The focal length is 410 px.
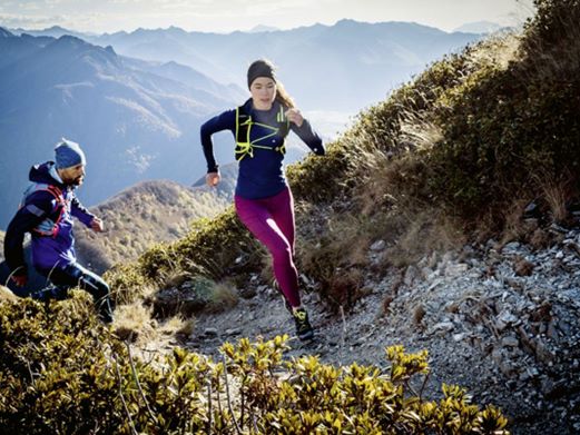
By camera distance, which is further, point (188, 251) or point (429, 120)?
point (188, 251)

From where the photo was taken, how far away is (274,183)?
5.02 metres

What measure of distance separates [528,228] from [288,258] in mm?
2494

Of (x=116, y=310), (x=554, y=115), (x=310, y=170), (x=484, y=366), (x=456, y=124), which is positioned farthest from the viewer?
(x=310, y=170)

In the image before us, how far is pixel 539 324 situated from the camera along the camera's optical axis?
330 centimetres

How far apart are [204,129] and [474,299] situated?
12.0 ft

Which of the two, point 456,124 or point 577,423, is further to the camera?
point 456,124

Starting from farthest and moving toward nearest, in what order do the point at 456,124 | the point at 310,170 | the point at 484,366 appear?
1. the point at 310,170
2. the point at 456,124
3. the point at 484,366

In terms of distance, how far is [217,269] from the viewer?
8202 mm

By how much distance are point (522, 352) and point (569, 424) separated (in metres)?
0.66

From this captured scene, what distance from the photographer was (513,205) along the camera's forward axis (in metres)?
4.46

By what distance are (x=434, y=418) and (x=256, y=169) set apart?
3.59 meters

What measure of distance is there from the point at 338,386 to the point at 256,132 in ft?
11.3

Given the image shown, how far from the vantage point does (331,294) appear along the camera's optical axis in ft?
18.8

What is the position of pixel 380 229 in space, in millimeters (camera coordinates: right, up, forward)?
(1343, -182, 6136)

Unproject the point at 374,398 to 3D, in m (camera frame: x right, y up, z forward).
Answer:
(0.41, -0.89, 2.01)

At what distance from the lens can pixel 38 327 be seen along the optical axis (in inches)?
157

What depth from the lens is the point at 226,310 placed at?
702 cm

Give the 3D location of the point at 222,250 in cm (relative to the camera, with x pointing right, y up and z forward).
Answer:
(-140, -69, 855)

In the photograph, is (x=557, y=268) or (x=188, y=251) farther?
(x=188, y=251)

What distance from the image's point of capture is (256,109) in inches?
197

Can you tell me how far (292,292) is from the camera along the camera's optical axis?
465cm

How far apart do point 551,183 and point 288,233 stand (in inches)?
114
